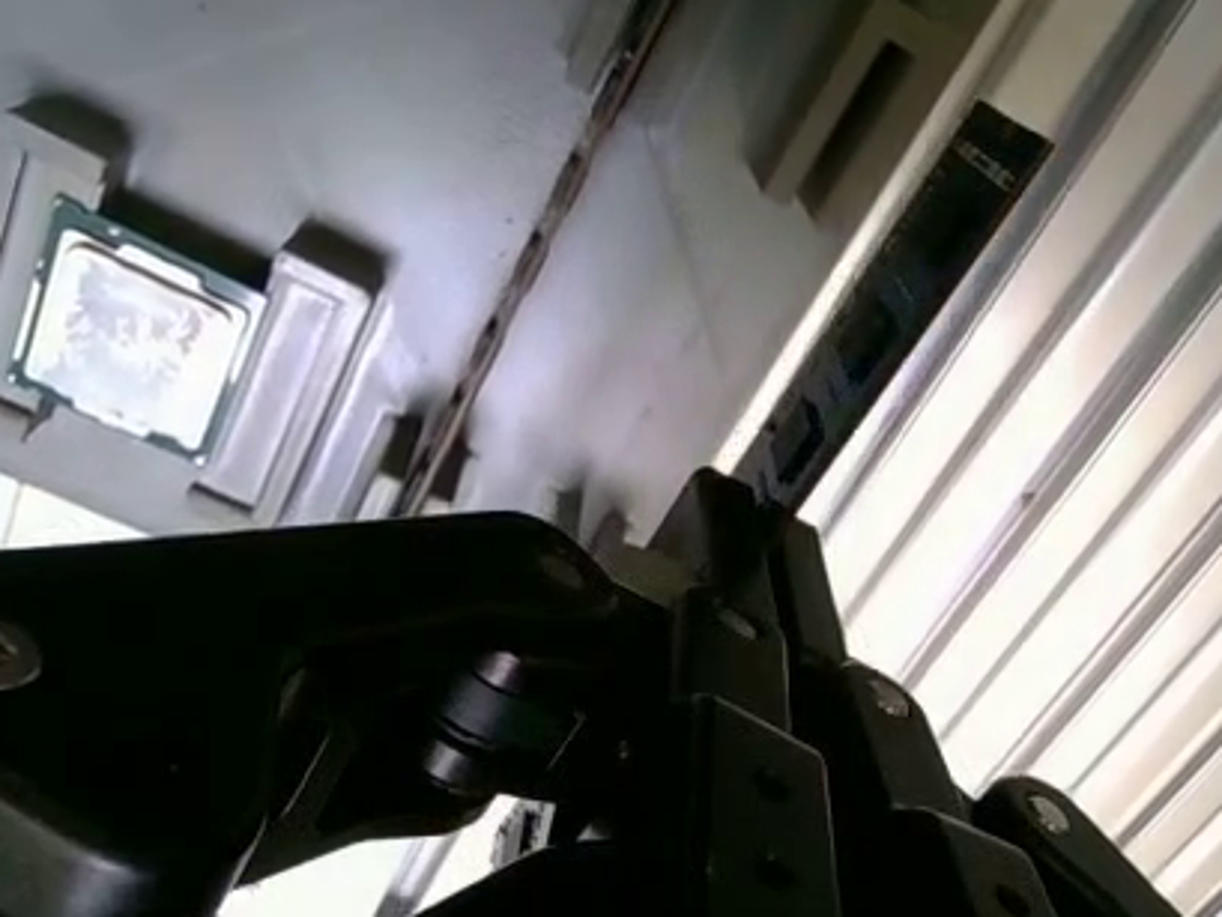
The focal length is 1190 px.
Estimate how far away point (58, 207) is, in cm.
19.7
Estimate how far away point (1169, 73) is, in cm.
21.0
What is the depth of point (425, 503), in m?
0.234
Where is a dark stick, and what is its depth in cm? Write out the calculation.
Pixel: (900, 282)
Endpoints: (762, 494), (1015, 124)
Apparent size = √((1015 - 762)² + (494 - 124)²) = 448 px
Actual size ≈ 5.3 cm
Distance = focal length × actual size / apparent size = 1190 × 5.3 / 448 = 14.1 cm
